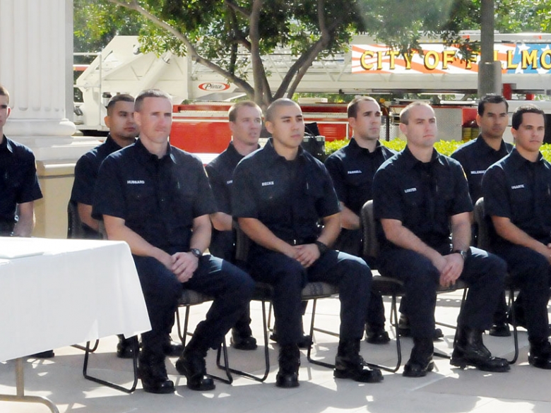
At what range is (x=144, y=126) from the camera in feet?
19.3

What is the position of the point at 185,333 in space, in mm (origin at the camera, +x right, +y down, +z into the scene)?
(-573, 809, 6336)

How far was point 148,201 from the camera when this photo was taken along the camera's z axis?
5.83 meters

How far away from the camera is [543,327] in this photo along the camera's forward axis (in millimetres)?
6337

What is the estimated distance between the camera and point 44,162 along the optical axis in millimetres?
8387

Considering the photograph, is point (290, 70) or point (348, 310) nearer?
point (348, 310)

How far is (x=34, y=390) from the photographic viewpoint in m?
5.67

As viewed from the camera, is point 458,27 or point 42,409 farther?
point 458,27

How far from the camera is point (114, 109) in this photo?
6852 millimetres

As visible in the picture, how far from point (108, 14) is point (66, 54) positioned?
29.1ft

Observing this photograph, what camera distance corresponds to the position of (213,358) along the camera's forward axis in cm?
669

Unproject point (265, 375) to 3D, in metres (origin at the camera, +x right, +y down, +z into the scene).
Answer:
(-0.06, 1.01, 5.93)

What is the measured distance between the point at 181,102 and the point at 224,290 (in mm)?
21118

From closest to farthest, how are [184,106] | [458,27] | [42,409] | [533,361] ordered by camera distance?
1. [42,409]
2. [533,361]
3. [458,27]
4. [184,106]

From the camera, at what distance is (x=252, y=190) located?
6167 millimetres

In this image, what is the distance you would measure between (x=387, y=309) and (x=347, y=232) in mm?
1545

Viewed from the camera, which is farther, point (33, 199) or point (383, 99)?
point (383, 99)

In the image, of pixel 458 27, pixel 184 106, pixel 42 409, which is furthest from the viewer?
pixel 184 106

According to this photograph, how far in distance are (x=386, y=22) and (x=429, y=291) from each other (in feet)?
32.2

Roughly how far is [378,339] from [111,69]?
21272 millimetres

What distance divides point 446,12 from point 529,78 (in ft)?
18.3

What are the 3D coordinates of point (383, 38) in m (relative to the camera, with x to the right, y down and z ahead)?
(1.69, -2.64, 15.72)

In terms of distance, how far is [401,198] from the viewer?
6332mm
